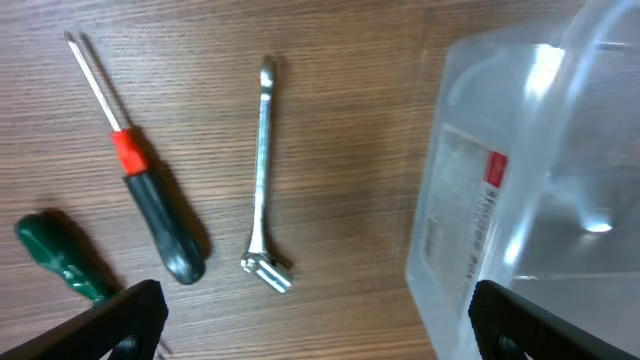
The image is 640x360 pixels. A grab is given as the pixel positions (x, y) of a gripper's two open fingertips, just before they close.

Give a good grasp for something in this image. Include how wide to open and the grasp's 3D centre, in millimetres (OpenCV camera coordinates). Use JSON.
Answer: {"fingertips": [[243, 296], [301, 223]], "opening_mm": 69, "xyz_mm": [-32, 53, 214]}

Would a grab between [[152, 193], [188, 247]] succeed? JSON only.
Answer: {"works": false, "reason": "too_narrow"}

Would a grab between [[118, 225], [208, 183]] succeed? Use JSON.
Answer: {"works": true}

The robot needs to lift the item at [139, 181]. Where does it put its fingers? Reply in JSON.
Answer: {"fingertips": [[132, 214], [196, 197]]}

